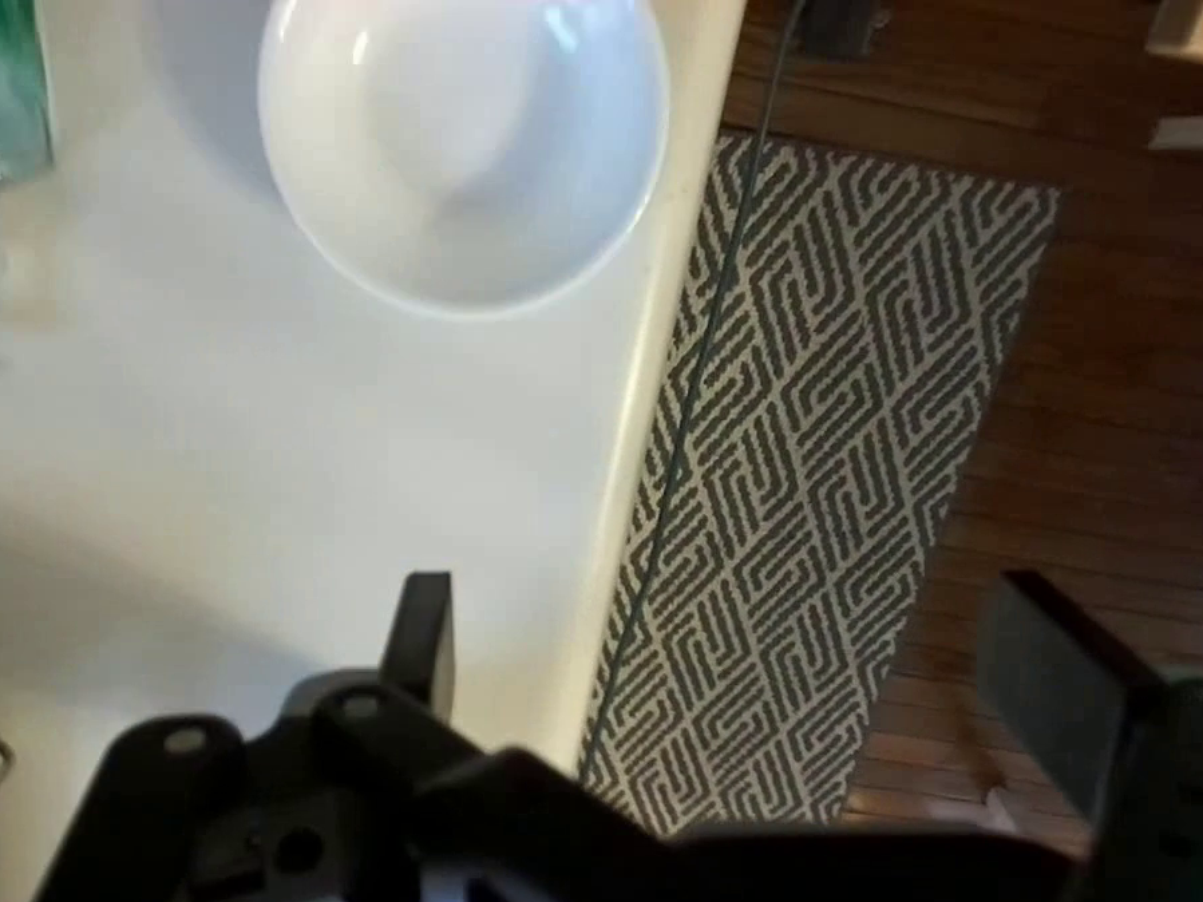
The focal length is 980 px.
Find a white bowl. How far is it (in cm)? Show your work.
Position in the image: (465, 115)
Opposite edges: (268, 157), (661, 157)
Apparent size = 661 - 268 = 393 px
Physical size: about 13.3 cm
Distance = focal length * physical size / apparent size = 980 * 13.3 / 393 = 33.2 cm
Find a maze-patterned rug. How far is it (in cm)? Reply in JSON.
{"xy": [893, 249], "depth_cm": 125.5}
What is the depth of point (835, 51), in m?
1.097
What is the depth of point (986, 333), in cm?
130.1
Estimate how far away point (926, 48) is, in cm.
116.5
